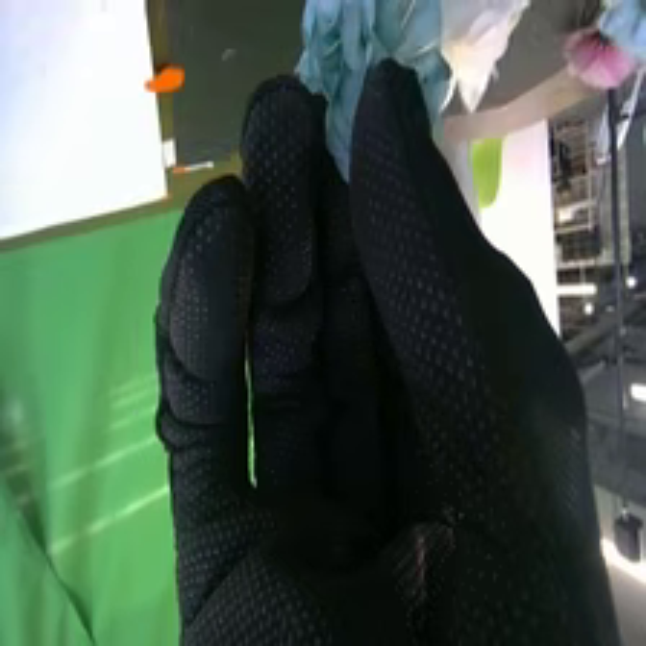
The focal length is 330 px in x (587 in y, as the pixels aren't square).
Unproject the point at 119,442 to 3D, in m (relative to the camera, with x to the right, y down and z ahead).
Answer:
(-0.733, 0.244, 1.148)

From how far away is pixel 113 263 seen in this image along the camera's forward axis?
1121 millimetres

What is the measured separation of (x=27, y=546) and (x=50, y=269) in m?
0.501

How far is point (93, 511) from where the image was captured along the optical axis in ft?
3.682

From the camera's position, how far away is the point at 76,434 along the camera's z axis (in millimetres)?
1096

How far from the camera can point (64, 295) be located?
3.532 ft

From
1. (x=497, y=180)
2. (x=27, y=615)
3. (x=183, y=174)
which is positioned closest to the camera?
(x=183, y=174)

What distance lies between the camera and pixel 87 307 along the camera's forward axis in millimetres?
1100

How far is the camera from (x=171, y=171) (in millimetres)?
286

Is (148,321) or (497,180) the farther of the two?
(497,180)

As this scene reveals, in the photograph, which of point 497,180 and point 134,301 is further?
point 497,180

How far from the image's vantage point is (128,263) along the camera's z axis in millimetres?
1137

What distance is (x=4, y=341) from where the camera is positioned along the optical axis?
1.016 m

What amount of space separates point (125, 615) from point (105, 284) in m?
0.676

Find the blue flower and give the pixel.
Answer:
[347,59]

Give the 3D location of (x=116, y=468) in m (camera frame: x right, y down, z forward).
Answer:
(-0.744, 0.296, 1.149)

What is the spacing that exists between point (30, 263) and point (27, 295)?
5.8 cm

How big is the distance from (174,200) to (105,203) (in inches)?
2.63
